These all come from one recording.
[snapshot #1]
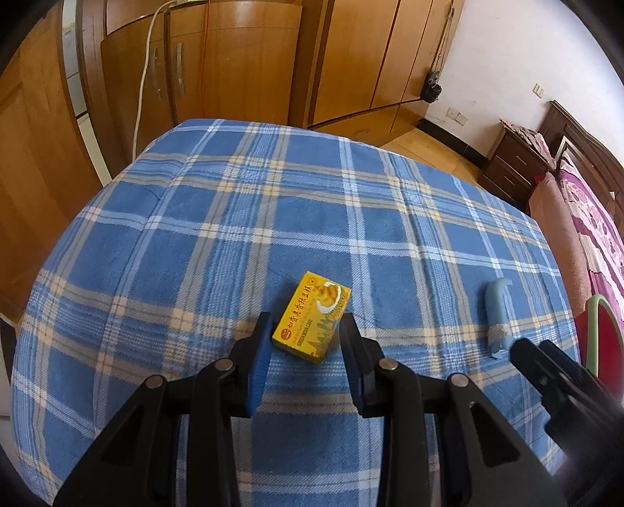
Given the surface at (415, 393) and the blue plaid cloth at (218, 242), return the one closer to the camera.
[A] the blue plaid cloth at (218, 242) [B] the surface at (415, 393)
[B] the surface at (415, 393)
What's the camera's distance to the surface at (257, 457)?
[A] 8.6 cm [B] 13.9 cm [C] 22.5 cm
[A] 8.6 cm
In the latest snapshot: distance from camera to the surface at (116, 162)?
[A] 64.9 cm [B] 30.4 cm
[A] 64.9 cm
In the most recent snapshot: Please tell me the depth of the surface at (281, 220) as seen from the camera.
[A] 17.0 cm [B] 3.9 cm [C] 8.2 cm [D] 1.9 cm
[A] 17.0 cm
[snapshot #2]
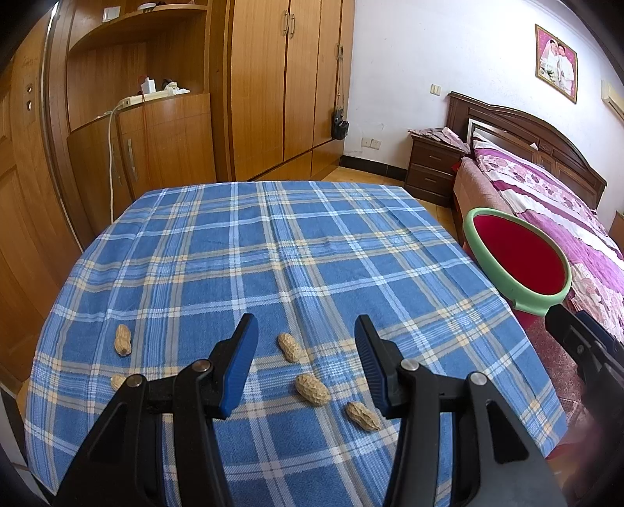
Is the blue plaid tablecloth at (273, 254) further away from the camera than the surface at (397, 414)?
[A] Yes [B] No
[A] Yes
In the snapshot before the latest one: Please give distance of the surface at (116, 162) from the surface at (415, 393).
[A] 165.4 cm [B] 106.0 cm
[B] 106.0 cm
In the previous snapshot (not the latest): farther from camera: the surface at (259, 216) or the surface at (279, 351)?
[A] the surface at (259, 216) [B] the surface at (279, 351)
[A] the surface at (259, 216)
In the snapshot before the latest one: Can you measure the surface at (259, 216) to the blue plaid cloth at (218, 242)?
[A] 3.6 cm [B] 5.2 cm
[A] 3.6 cm
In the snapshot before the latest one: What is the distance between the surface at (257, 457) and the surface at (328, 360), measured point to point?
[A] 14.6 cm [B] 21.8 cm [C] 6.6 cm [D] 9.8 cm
[C] 6.6 cm
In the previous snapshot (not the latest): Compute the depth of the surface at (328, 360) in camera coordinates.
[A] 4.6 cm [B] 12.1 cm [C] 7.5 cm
[B] 12.1 cm
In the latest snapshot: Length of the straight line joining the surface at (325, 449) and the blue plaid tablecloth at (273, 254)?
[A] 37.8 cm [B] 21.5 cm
[B] 21.5 cm
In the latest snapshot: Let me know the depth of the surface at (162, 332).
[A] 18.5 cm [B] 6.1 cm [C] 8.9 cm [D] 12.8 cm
[A] 18.5 cm
